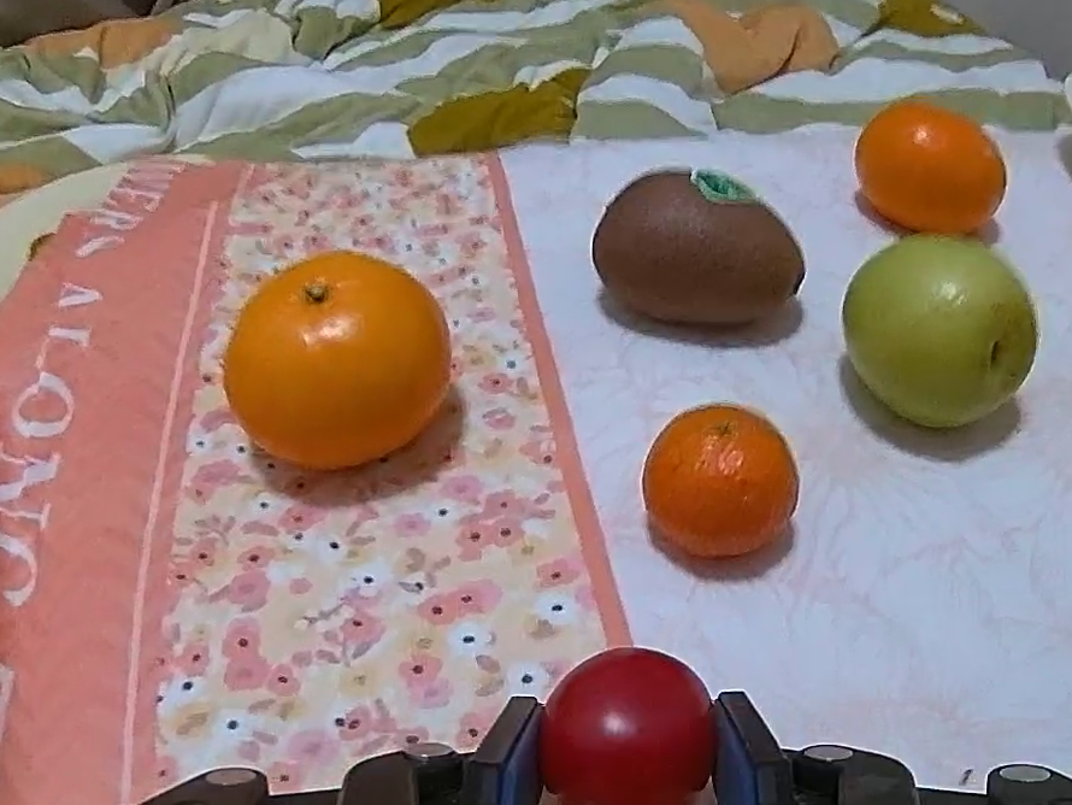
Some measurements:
Verify: width of the kiwi > 4 cm? -> Yes.
How far apart are the small red tomato at x=628, y=727 and the kiwi at x=688, y=248 in real space, point to point? Give it in cm. -> 15.7
Tell which is farther away: the kiwi or the small red tomato at x=628, y=727. -> kiwi
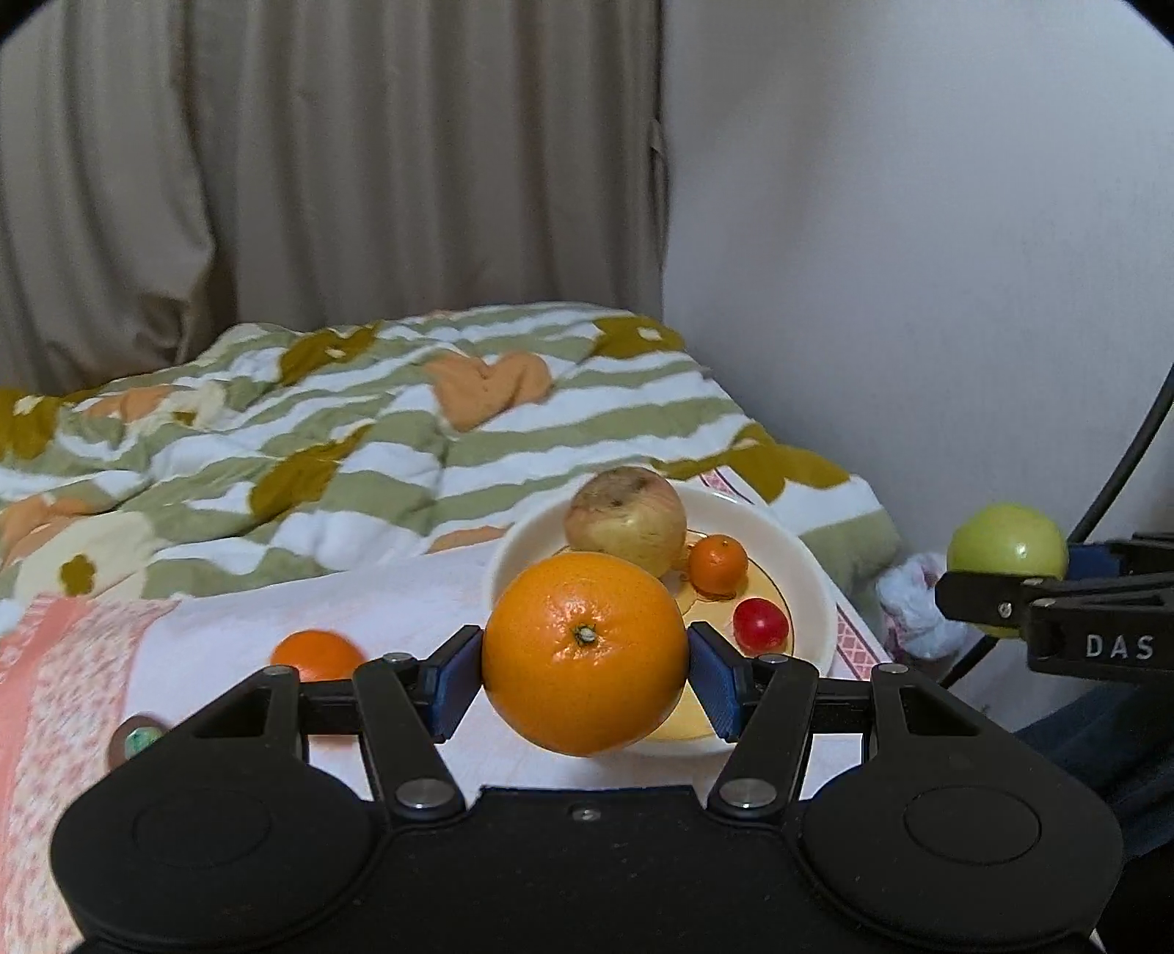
Verify: width of the large orange at x=585, y=650 > 7 cm? -> No.
How far apart are the plate at x=789, y=568 and the green-striped blanket at x=283, y=455 in real space, point to point? Give it in cm. -> 73.9
Tell which is farther away: the large orange at x=585, y=650 or the green-striped blanket. -> green-striped blanket
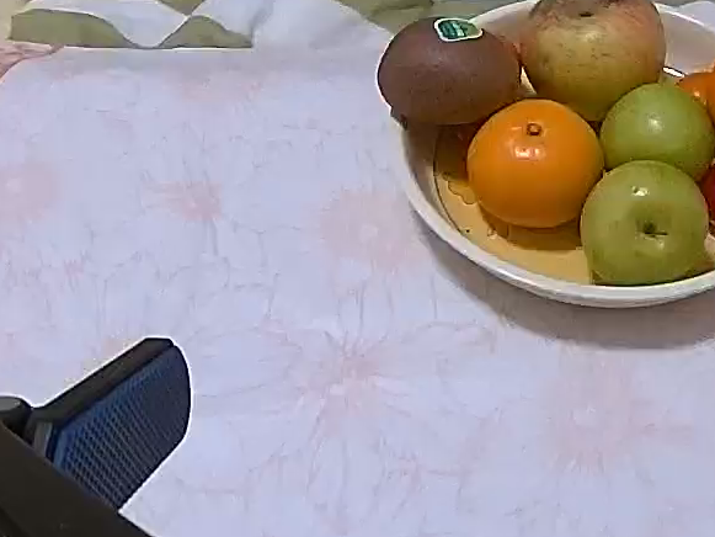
How far apart are the large russet apple at x=591, y=37 and the orange at x=535, y=154 in real space, point to point? Give it in cm. -> 7.0
Tell which is farther away: the orange at x=535, y=154 or the white fruit bowl. -> white fruit bowl
